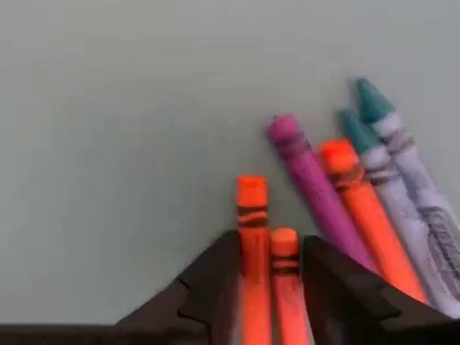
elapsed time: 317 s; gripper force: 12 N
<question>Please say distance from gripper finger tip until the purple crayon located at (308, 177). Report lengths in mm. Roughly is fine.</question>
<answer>approx. 25 millimetres</answer>
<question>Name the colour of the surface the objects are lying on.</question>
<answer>Grey</answer>
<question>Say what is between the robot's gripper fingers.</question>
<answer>Two orange crayons</answer>
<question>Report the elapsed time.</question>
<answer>317 s</answer>
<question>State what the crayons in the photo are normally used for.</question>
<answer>They are normally used for drawing and colouring.</answer>
